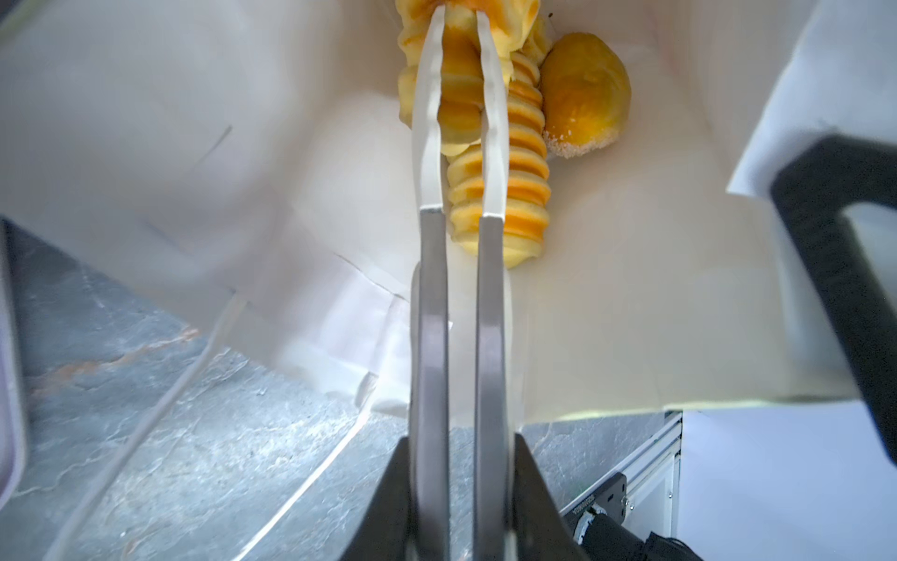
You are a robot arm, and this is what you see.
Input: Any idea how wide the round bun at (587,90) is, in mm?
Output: 48 millimeters
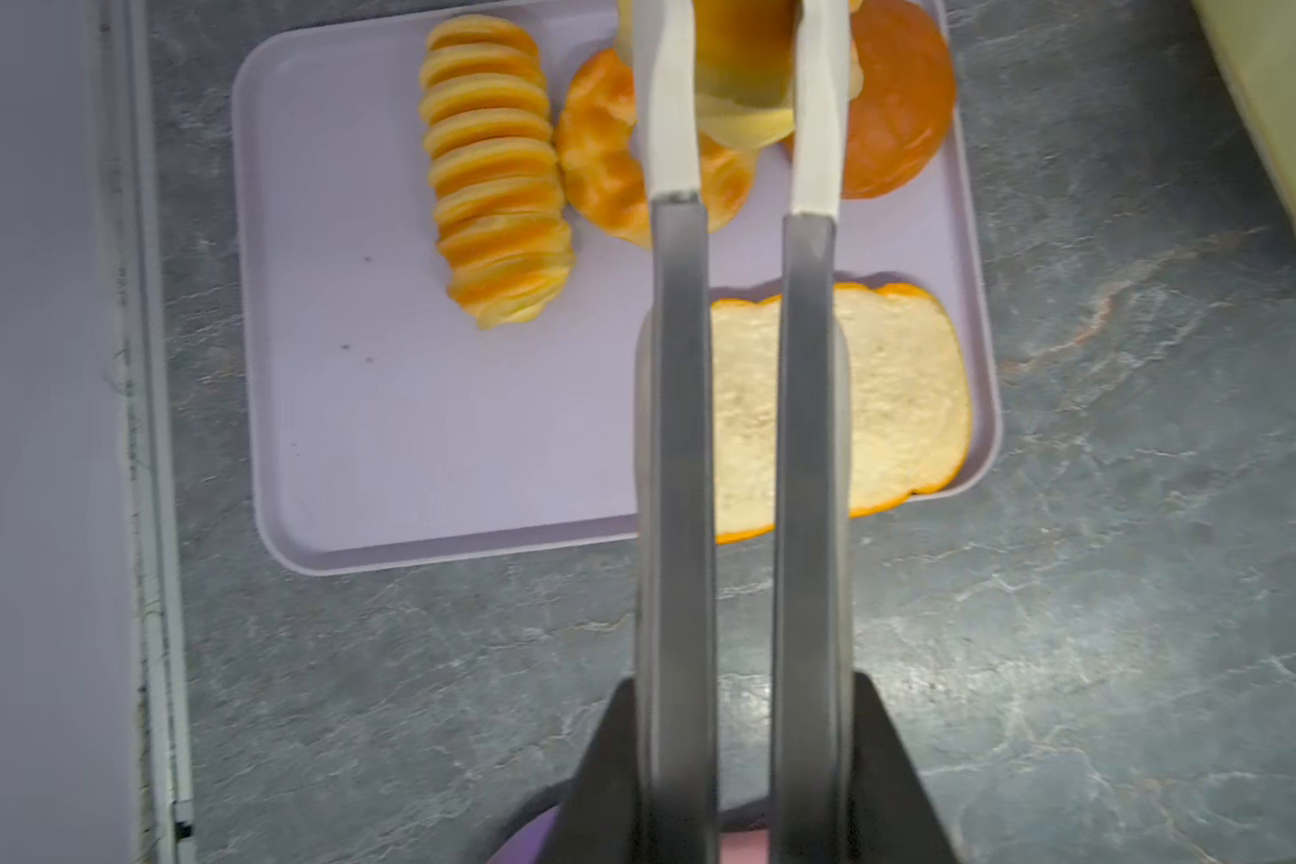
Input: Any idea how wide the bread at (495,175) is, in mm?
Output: 62 millimeters
